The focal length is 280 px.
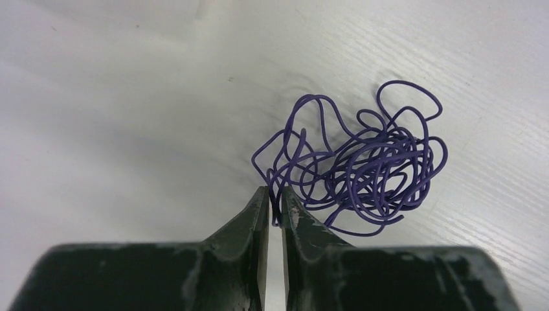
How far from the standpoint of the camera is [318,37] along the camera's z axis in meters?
0.15

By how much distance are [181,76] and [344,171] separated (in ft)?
0.36

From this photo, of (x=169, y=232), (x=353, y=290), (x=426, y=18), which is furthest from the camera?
(x=169, y=232)

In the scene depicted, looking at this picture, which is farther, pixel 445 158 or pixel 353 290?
pixel 445 158

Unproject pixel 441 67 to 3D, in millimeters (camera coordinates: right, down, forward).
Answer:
(93, -51, 159)

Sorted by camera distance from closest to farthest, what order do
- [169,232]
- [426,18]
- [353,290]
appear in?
[353,290] < [426,18] < [169,232]

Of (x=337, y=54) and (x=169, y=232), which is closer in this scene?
(x=337, y=54)

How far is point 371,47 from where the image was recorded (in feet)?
0.51

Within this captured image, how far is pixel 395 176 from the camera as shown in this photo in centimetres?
16.8

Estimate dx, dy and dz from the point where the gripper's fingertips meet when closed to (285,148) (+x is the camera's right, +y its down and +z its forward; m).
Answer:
(0.006, -0.023, 0.018)

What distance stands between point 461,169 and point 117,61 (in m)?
0.21

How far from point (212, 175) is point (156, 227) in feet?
0.17

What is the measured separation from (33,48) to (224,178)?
0.13 meters

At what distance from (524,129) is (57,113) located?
279 millimetres

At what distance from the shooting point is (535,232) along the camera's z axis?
18.3cm

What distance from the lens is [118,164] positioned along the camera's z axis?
171 millimetres

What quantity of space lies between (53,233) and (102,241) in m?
0.03

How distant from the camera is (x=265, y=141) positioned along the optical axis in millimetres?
168

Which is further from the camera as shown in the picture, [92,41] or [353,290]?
[92,41]

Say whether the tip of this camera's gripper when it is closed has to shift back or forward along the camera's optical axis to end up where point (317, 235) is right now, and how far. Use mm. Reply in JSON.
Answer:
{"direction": "back", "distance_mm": 67}

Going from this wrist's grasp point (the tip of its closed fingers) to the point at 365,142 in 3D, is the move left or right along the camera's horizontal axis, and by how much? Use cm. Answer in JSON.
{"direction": "right", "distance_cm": 5.2}

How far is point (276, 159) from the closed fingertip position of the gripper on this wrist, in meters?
0.03

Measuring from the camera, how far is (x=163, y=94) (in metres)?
0.16

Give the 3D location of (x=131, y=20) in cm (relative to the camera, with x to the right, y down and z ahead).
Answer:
(-8.1, -7.5, 15.3)

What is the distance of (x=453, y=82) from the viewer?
16.0 cm

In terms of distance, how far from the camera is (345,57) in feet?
0.52

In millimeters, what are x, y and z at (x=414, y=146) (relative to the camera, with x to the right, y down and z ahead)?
(74, -6, 152)
